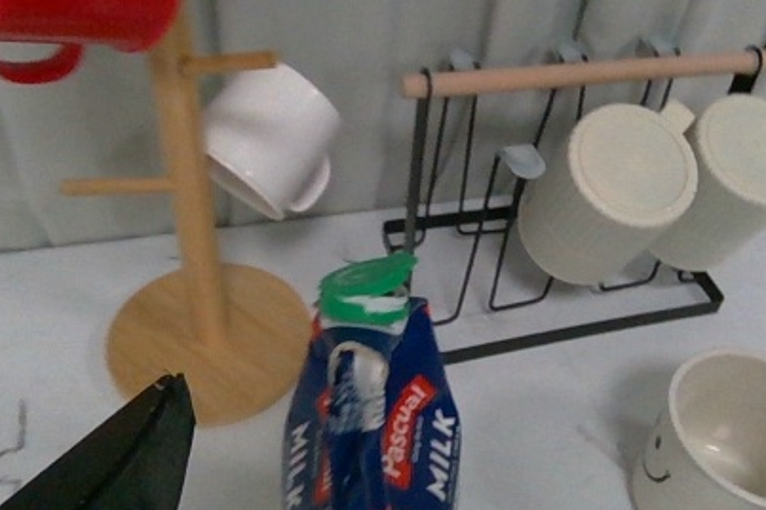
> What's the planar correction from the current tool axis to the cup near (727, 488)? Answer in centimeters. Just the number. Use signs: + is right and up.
(+13.3, -21.1)
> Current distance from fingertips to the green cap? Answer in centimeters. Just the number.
15.2
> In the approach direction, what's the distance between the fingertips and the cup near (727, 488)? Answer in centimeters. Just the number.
16.3
